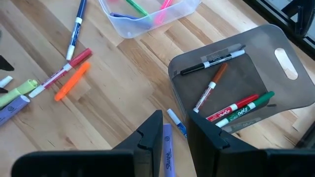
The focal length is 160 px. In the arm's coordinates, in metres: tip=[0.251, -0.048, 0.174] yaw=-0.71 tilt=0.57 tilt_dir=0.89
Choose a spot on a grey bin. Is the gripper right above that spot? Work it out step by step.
Grey bin: at (231, 84)
Spot straight below the gripper: (167, 120)
Offset right in the picture ≈ 0.124 m
Offset up in the picture ≈ 0.069 m
Picture right, in the arm's axes = (cos(yaw), sin(yaw)) = (cos(-0.71), sin(-0.71)) = (0.758, -0.652)
Picture up, in the arm's axes = (-sin(yaw), cos(yaw)) = (0.652, 0.758)
Move = offset right × picture right + offset up × picture up = 0.124 × (0.758, -0.652) + 0.069 × (0.652, 0.758) = (0.139, -0.029) m
Goal = tip + move = (0.251, -0.048) + (0.139, -0.029) = (0.390, -0.077) m
Distance to move = √(0.139² + (-0.029)²) = 0.142 m
Lined up (within 0.02 m)? 0.142 ≥ 0.02, so no
